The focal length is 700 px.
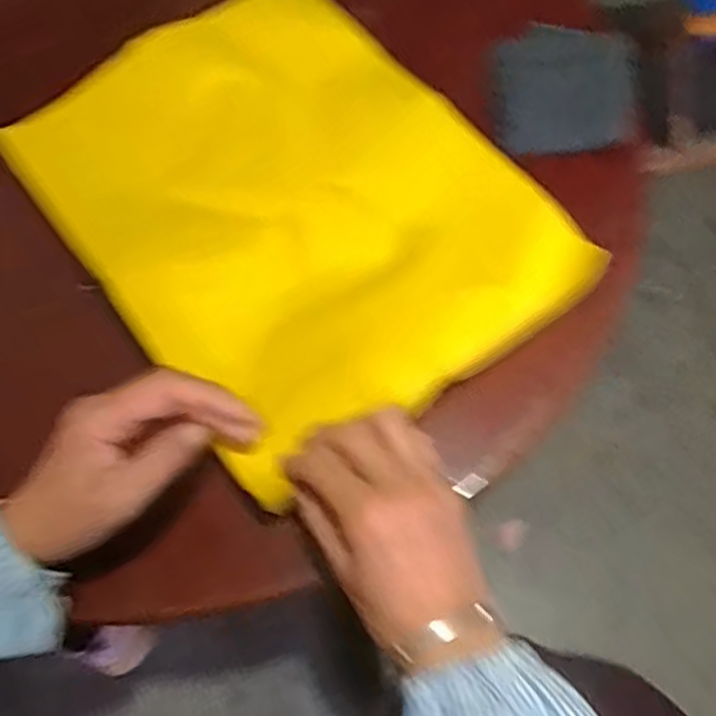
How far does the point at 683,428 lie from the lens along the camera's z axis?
100.4 centimetres

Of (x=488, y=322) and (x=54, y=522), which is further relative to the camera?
(x=488, y=322)

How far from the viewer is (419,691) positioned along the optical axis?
0.33 metres

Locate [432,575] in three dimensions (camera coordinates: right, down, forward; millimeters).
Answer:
(38, 108, 343)

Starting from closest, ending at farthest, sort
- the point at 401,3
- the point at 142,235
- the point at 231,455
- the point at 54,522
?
1. the point at 54,522
2. the point at 231,455
3. the point at 142,235
4. the point at 401,3

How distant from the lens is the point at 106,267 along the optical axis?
49.2 centimetres

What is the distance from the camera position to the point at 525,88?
0.56 m

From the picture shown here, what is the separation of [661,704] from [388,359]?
25.9 cm

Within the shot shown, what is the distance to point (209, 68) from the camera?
534 mm

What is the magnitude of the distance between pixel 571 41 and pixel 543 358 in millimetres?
264

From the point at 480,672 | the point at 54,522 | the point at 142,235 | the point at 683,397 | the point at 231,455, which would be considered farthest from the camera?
the point at 683,397

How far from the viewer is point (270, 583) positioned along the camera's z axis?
17.78 inches

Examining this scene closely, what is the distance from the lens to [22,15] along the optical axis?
88.6cm

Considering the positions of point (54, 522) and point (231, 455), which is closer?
point (54, 522)

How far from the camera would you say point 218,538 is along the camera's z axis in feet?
1.57

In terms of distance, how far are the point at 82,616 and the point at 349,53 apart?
0.43 meters

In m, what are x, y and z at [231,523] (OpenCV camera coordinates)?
(-0.086, 0.114, 0.485)

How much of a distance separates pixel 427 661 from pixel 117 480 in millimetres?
188

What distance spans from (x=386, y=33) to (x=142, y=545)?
1.646 ft

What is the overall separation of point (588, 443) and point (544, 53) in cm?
63.4

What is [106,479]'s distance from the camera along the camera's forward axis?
0.38 meters

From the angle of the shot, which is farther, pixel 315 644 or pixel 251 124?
pixel 315 644

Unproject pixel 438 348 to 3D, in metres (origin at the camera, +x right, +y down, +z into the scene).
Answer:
(0.053, -0.006, 0.450)
